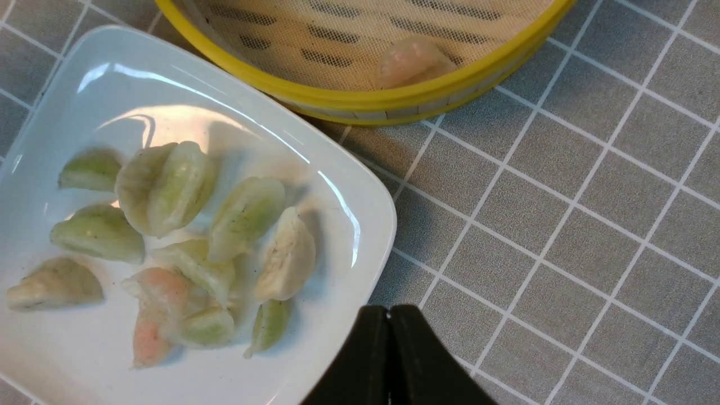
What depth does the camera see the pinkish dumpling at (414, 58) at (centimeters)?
About 28.6 cm
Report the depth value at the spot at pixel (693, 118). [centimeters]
About 31.2 cm
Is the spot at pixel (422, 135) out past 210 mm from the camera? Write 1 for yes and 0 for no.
1
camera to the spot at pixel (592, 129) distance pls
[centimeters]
About 31.8 cm
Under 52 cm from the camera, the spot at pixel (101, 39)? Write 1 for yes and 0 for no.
1
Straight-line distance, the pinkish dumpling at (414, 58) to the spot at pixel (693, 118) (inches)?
About 6.9 in
